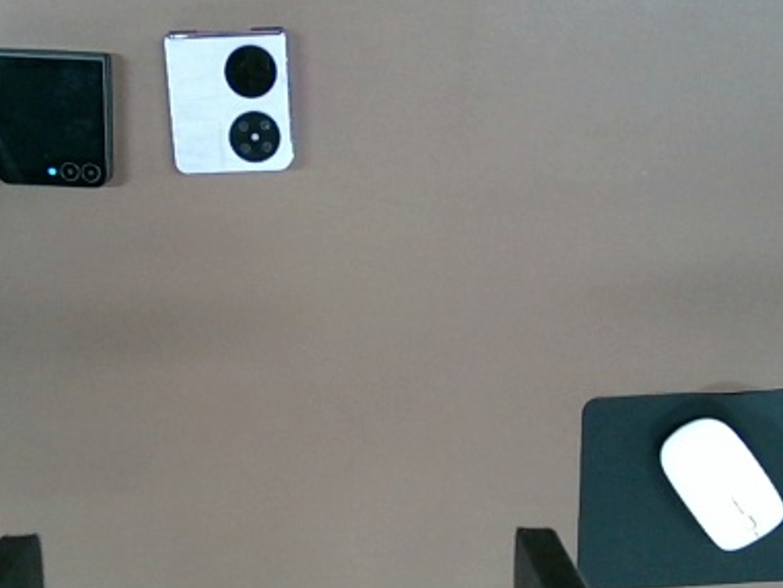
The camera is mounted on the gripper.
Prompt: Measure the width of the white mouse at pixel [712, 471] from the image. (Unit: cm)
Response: It measures about 5.7 centimeters.

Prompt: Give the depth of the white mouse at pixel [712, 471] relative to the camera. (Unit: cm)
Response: It's roughly 55.1 centimeters from the lens.

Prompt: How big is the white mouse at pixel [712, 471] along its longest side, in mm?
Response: It comes to about 100 millimeters.

